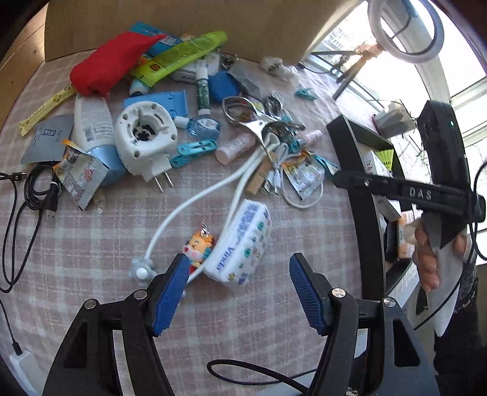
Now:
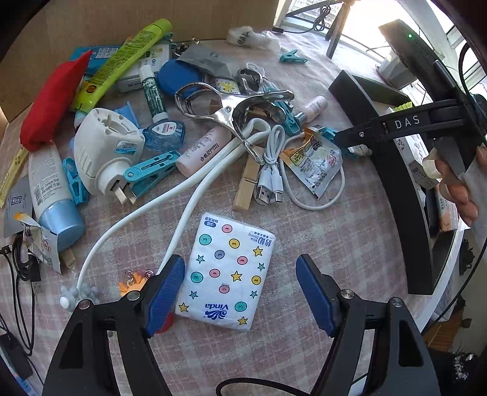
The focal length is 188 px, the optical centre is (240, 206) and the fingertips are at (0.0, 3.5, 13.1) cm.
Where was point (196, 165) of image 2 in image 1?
[232, 157]
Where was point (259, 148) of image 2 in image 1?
[270, 156]
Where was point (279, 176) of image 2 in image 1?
[279, 178]
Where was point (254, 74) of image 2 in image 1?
[276, 101]
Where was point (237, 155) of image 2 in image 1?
[262, 159]
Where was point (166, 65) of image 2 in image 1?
[218, 73]
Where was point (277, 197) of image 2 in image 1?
[276, 191]
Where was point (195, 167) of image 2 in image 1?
[232, 158]
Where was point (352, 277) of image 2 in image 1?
[318, 265]
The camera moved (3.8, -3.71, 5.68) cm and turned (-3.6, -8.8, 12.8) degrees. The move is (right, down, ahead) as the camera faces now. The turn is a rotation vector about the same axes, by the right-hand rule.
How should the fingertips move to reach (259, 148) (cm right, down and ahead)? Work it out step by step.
In image 1: (270, 156)
Lens distortion: small
Corrected for the turn = (270, 156) rotated by (3.6, 8.8, -12.8) degrees = (287, 132)
Shift in x = 287 - 259 = 28 px
Pixels from centre = 287 - 240 = 47 px
Depth = (focal length * move right - pixels from centre * move ahead) / shift = (188 * 3.8 - 47 * 5.68) / 28 = (714.4 - 266.96) / 28 = 447.44 / 28 = 16.0 cm
Right of the camera ≈ 1.7 cm
Down from the camera ≈ -5.1 cm
From the fingertips = (right, down, depth) - fingertips = (1.7, -5.1, 16.0) - (0.0, 3.5, 13.1) = (1.7, -8.6, 2.9) cm
Is that point where the fingertips would close? no
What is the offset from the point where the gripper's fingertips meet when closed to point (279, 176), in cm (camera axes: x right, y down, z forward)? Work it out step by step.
In image 1: (279, 178)
Lens distortion: small
Corrected for the turn = (279, 178) rotated by (3.6, 8.8, -12.8) degrees = (302, 153)
Shift in x = 302 - 279 = 23 px
Pixels from centre = 302 - 240 = 62 px
Depth = (focal length * move right - pixels from centre * move ahead) / shift = (188 * 3.8 - 62 * 5.68) / 23 = (714.4 - 352.16) / 23 = 362.24 / 23 = 15.7 cm
Right of the camera = (x - centre x) * depth / focal length = (279 - 240) * 15.7 / 188 = 3.3 cm
Down from the camera = (y - centre y) * depth / focal length = (176 - 206) * 15.7 / 188 = -2.5 cm
From the fingertips = (right, down, depth) - fingertips = (3.3, -2.5, 15.7) - (0.0, 3.5, 13.1) = (3.3, -6.0, 2.6) cm
Is that point where the fingertips would close? no
